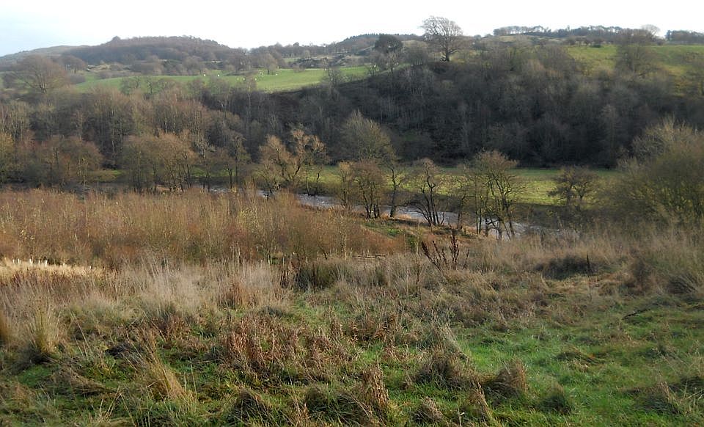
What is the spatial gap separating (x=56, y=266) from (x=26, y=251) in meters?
2.49

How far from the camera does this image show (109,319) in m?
5.50

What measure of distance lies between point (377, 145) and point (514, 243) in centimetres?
3342

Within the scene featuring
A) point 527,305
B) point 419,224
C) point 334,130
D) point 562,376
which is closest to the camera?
point 562,376

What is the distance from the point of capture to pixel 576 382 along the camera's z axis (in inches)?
177

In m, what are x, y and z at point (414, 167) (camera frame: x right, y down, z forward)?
(5.44, -3.98, 39.19)

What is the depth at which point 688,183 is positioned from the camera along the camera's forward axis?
60.5 feet

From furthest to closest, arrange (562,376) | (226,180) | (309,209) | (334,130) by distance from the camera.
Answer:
(334,130) → (226,180) → (309,209) → (562,376)

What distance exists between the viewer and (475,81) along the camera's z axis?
73125mm

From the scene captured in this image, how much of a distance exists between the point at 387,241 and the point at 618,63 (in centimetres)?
6719

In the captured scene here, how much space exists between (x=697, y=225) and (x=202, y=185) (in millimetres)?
42751

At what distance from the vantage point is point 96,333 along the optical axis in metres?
5.21

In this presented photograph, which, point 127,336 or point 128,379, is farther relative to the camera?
point 127,336

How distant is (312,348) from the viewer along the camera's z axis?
15.4ft

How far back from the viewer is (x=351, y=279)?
8945 millimetres

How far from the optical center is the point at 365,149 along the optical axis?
46.9m

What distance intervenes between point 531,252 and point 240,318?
25.4ft

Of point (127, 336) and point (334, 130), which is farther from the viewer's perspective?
point (334, 130)

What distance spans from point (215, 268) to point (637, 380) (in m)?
7.14

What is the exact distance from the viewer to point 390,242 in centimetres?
1923

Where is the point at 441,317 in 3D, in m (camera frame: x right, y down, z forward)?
(1.26, 1.46, 6.36)

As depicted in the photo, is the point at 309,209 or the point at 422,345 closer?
the point at 422,345

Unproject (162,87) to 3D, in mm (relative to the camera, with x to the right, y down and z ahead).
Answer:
(-33512, -22233, 79812)
